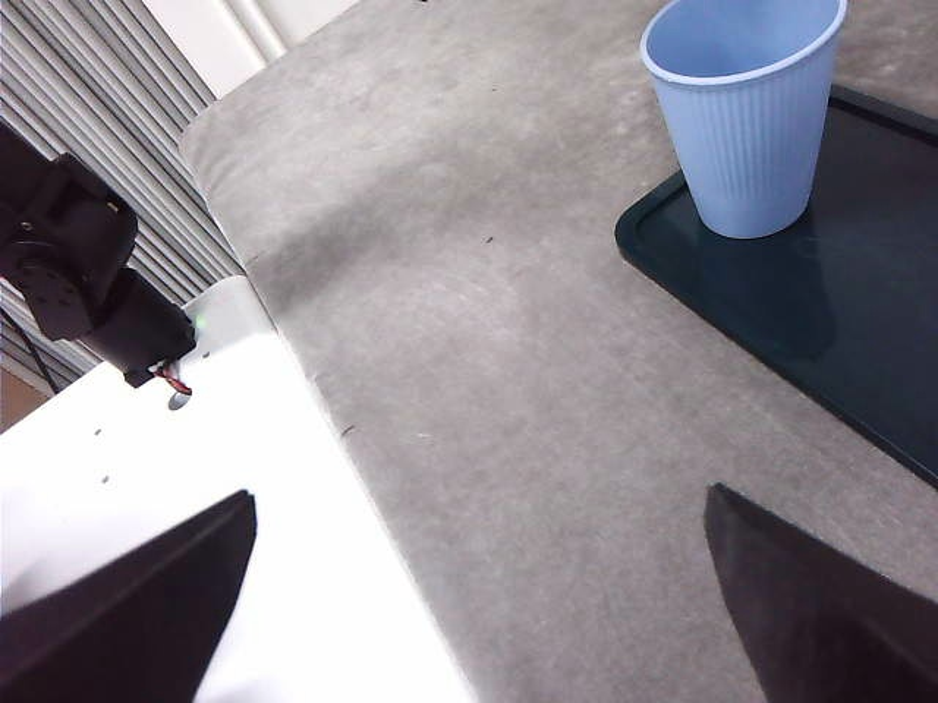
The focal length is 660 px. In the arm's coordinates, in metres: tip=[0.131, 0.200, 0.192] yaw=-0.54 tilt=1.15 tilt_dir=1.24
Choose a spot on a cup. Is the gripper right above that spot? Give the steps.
Cup: pixel (748, 179)
Where the gripper would land: below the image
Gap right in the image ≈ 0.087 m
Gap up in the image ≈ 0.213 m
Image right, in the arm's axes = (cos(yaw), sin(yaw)) = (cos(-0.54), sin(-0.54)) = (0.858, -0.514)
Image up, in the arm's axes = (-sin(yaw), cos(yaw)) = (0.514, 0.858)
Move = gap right · image right + gap up · image up = 0.087 · (0.858, -0.514) + 0.213 · (0.514, 0.858) = (0.184, 0.138) m
New position = tip + move = (0.131, 0.200) + (0.184, 0.138) = (0.315, 0.338) m
Distance to move = √(0.184² + 0.138²) = 0.230 m
Lined up (within 0.02 m)? 0.230 ≥ 0.02, so no
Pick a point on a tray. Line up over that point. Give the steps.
Tray: pixel (831, 296)
Where the gripper would land: below the image
Gap right in the image ≈ 0.110 m
Gap up in the image ≈ 0.173 m
Image right, in the arm's axes = (cos(yaw), sin(yaw)) = (cos(-0.54), sin(-0.54)) = (0.858, -0.514)
Image up, in the arm's axes = (-sin(yaw), cos(yaw)) = (0.514, 0.858)
Move = gap right · image right + gap up · image up = 0.110 · (0.858, -0.514) + 0.173 · (0.514, 0.858) = (0.183, 0.092) m
New position = tip + move = (0.131, 0.200) + (0.183, 0.092) = (0.314, 0.292) m
Distance to move = √(0.183² + 0.092²) = 0.205 m
Already lined up (within 0.02 m)? 0.205 ≥ 0.02, so no
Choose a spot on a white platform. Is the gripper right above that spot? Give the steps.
White platform: pixel (106, 467)
Where the gripper would land: below the image
Gap right in the image ≈ -0.349 m
Gap up in the image ≈ 0.181 m
Image right, in the arm's axes = (cos(yaw), sin(yaw)) = (cos(-0.54), sin(-0.54)) = (0.858, -0.514)
Image up, in the arm's axes = (-sin(yaw), cos(yaw)) = (0.514, 0.858)
Move = gap right · image right + gap up · image up = -0.349 · (0.858, -0.514) + 0.181 · (0.514, 0.858) = (-0.206, 0.335) m
New position = tip + move = (0.131, 0.200) + (-0.206, 0.335) = (-0.075, 0.535) m
Distance to move = √((-0.206)² + 0.335²) = 0.393 m
Lined up (within 0.02 m)? 0.393 ≥ 0.02, so no
